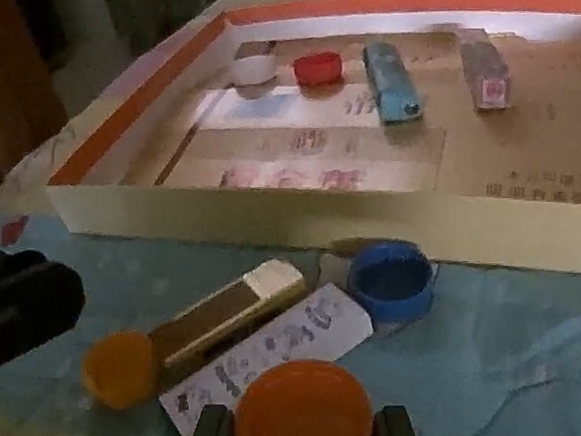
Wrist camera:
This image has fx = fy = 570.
* **the cardboard tray depth value:** 21.6 centimetres
* **the blue cap at (x=391, y=279) depth value:** 20.6 centimetres
* **the orange cap at (x=117, y=367) depth value:** 20.3 centimetres
* **the counter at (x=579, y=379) depth value:** 17.0 centimetres
* **the blue cap at (x=391, y=279) - width:** 3.0 centimetres
